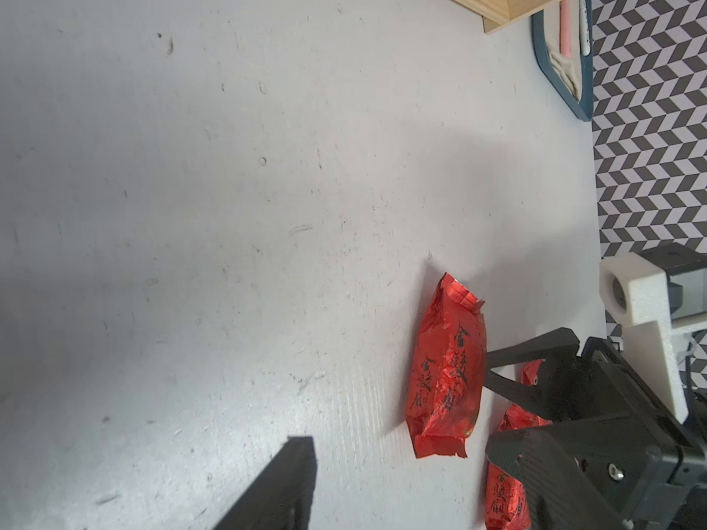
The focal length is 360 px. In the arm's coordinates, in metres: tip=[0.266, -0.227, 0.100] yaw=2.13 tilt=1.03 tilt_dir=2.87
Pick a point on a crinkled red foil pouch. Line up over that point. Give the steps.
Crinkled red foil pouch: at (448, 369)
Where the gripper would land: (246, 392)
Error right in the image ≈ 0.113 m
Error up in the image ≈ -0.005 m (as if seen from straight overhead; perspective puts the point's pixel above the landing spot)
Image right, in the arm's axes = (cos(yaw), sin(yaw)) = (cos(2.13), sin(2.13)) = (-0.531, 0.848)
Image up, in the arm's axes = (-sin(yaw), cos(yaw)) = (-0.848, -0.531)
Move = error right · image right + error up · image up = 0.113 · (-0.531, 0.848) + (-0.005) · (-0.848, -0.531) = (-0.056, 0.098) m
New position = tip + move = (0.266, -0.227) + (-0.056, 0.098) = (0.210, -0.129) m
Distance to move = √((-0.056)² + 0.098²) = 0.113 m
Lined up before the move (within 0.02 m)? 0.113 ≥ 0.02, so no
